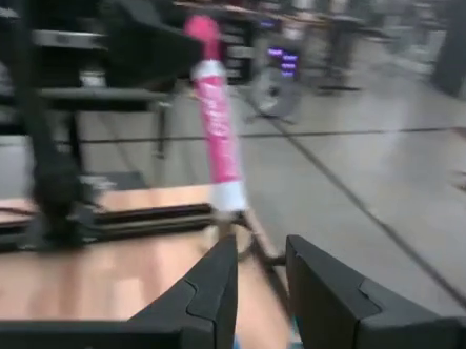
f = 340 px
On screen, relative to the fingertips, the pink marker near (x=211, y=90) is higher.
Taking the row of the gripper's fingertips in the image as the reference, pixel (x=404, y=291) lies below it.
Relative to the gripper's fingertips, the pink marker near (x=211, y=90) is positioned 0.021 m left, 0.038 m up and 0.123 m forward.
